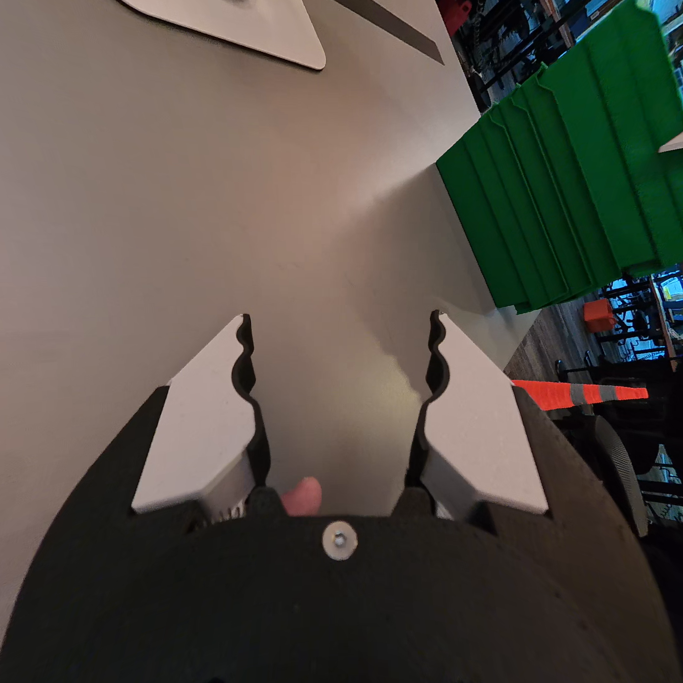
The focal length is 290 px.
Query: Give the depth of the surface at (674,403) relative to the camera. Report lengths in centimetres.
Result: Maybe 133.0 centimetres.
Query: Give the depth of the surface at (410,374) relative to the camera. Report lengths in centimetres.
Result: Maybe 31.0 centimetres.
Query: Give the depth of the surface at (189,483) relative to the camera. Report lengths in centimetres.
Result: Maybe 6.2 centimetres.
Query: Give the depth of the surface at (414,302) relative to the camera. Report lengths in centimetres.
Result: Maybe 34.7 centimetres.
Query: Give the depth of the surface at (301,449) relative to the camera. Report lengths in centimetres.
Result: Maybe 21.2 centimetres.
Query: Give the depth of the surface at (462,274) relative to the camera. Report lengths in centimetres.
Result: Maybe 44.2 centimetres.
